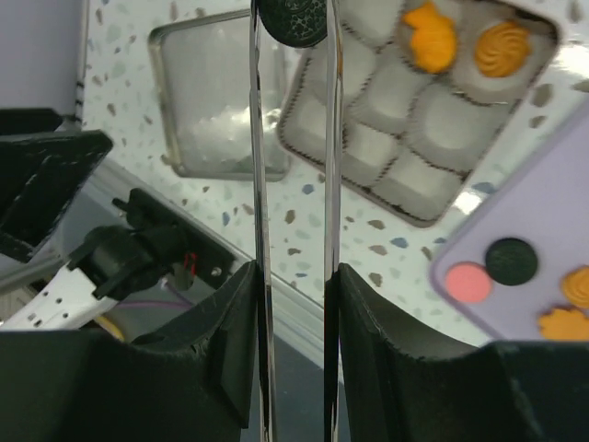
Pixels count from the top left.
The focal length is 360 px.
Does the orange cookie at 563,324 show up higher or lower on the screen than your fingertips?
Lower

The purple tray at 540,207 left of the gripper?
No

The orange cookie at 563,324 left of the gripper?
No

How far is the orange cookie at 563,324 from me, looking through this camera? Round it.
About 34 centimetres

